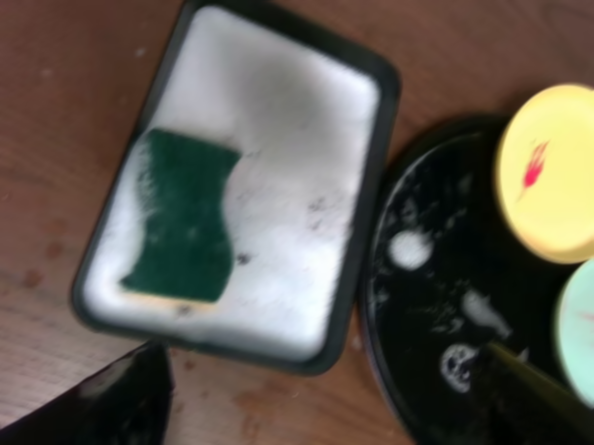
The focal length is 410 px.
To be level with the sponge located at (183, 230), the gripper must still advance 18.3 cm.
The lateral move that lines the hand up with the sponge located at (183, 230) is 9.6 cm left.
